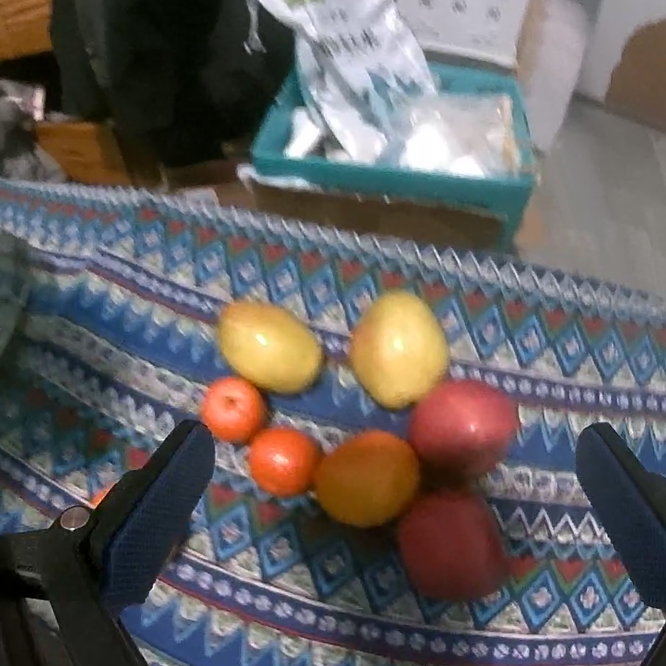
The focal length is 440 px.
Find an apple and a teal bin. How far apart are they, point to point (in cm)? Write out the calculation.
Apple: at (464, 426), depth ≈ 25.5 cm
Teal bin: at (504, 196), depth ≈ 51.2 cm
Gap in the image plane ≈ 22.1 cm
Depth gap = 51.2 - 25.5 = 25.7 cm
Distance = √(gap in the image plane² + depth gap²) = √(22.1² + 25.7²) = 33.9 cm
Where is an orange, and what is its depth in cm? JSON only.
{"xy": [368, 482], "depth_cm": 24.0}
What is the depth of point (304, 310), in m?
0.362
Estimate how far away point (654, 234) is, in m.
1.019
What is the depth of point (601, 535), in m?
0.263
